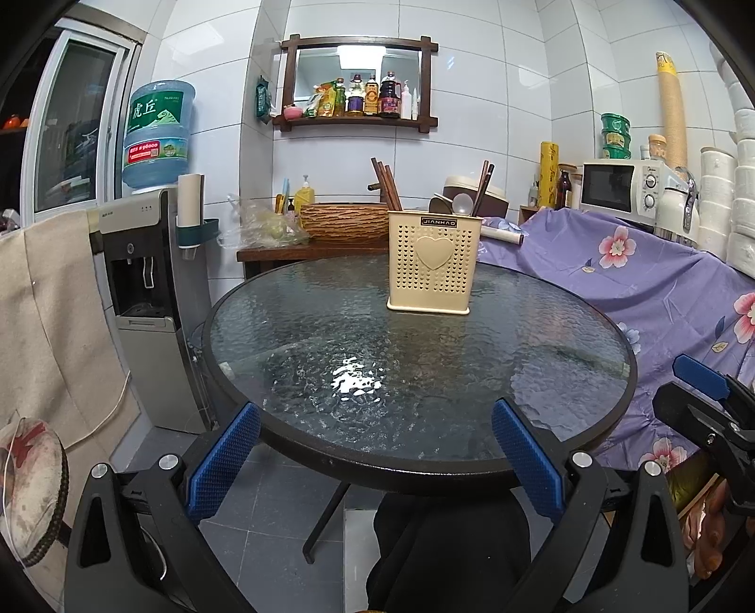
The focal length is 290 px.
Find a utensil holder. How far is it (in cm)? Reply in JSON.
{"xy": [433, 250], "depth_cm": 41.5}
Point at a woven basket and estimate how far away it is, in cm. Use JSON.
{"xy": [347, 222], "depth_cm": 94.4}
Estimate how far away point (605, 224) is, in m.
0.765
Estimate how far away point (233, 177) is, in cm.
86.7
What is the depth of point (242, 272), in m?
1.013
